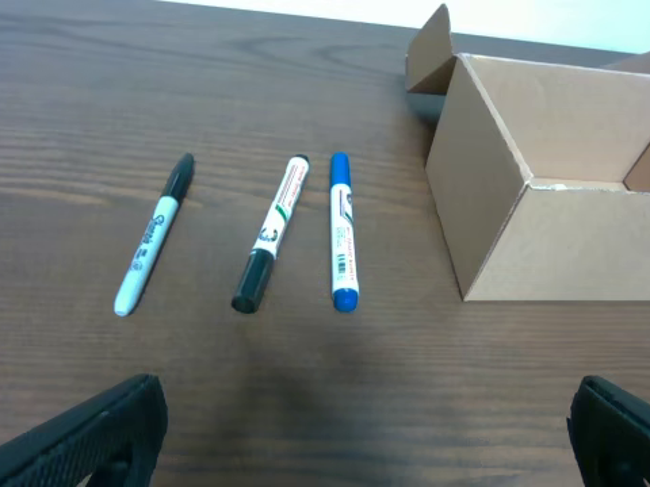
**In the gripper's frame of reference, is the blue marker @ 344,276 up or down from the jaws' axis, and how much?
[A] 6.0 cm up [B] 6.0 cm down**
B

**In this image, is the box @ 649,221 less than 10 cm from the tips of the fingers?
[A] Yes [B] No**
B

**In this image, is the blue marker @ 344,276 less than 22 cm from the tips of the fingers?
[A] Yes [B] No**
A

